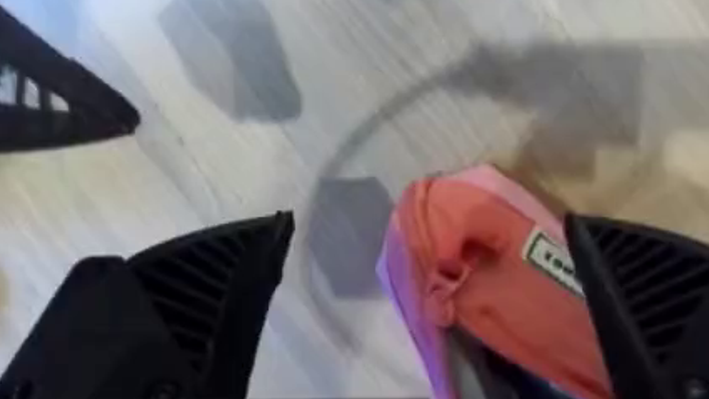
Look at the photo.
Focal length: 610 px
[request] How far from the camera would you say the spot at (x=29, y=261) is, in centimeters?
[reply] About 35.4 cm.
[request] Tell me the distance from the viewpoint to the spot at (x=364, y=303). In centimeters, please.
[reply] About 30.4 cm.
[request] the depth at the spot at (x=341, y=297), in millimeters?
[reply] About 307 mm.
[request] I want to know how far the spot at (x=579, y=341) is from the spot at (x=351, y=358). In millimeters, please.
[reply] About 137 mm.
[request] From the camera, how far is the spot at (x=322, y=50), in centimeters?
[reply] About 28.4 cm.
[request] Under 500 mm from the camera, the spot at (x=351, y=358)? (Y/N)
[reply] Y.
